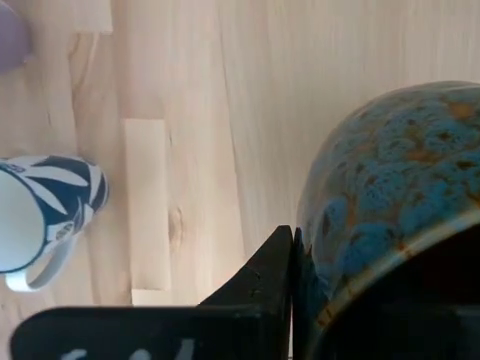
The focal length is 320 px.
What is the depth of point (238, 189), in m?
0.332
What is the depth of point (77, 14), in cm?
29.9
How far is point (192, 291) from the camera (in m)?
0.358
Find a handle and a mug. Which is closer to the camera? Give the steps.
Handle: pixel (18, 284), depth ≈ 25.4 cm
Mug: pixel (34, 196), depth ≈ 22.9 cm
Comparison: 22.9 < 25.4
Closer to the camera: mug
